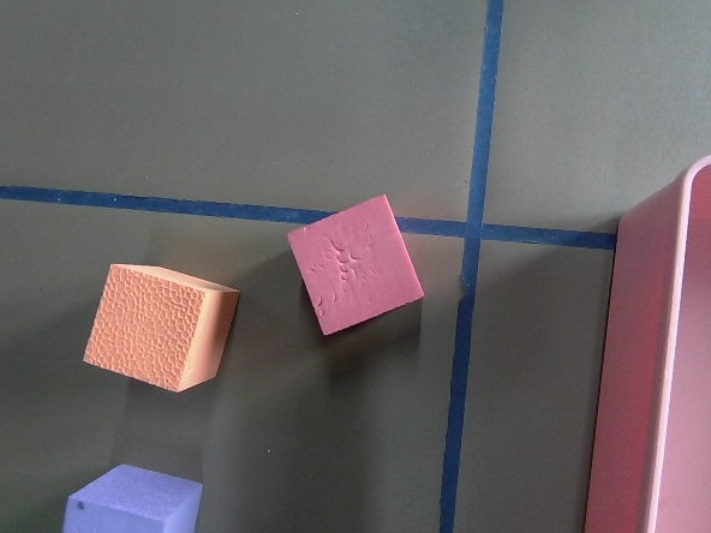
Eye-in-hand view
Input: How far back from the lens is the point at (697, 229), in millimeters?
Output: approx. 341 mm
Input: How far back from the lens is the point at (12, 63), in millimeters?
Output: approx. 396 mm
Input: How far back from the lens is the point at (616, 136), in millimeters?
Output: approx. 350 mm
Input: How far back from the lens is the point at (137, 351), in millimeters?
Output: approx. 314 mm
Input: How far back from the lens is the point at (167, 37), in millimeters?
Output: approx. 384 mm
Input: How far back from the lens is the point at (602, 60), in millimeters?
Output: approx. 352 mm
